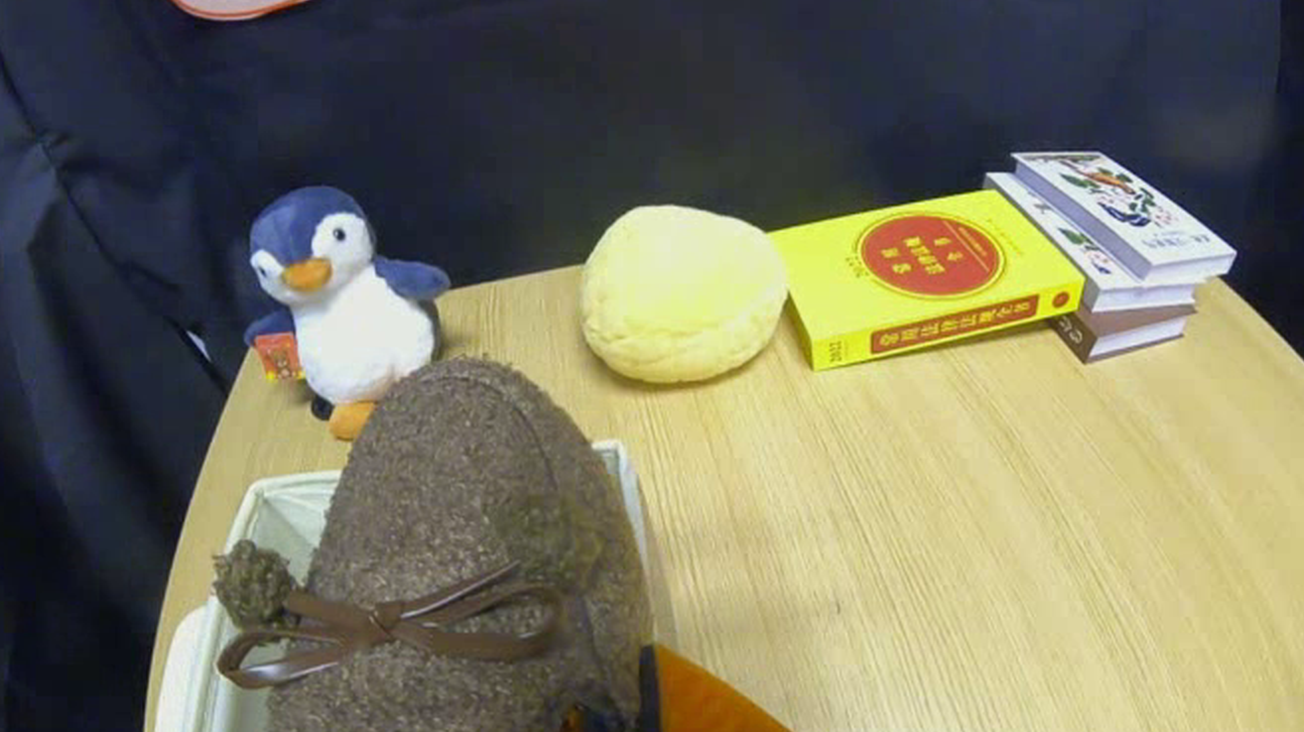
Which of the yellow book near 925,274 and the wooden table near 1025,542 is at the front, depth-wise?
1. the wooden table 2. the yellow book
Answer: 1.
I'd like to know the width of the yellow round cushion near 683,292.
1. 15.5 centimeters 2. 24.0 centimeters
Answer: 1.
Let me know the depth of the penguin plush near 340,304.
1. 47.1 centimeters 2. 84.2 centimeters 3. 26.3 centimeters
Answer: 1.
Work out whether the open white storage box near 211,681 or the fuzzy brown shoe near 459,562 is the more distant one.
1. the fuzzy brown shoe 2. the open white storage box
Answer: 2.
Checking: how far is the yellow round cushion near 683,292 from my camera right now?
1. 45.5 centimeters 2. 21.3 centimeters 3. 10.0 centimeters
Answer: 1.
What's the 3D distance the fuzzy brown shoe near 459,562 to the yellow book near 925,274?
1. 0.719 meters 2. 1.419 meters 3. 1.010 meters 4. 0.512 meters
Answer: 4.
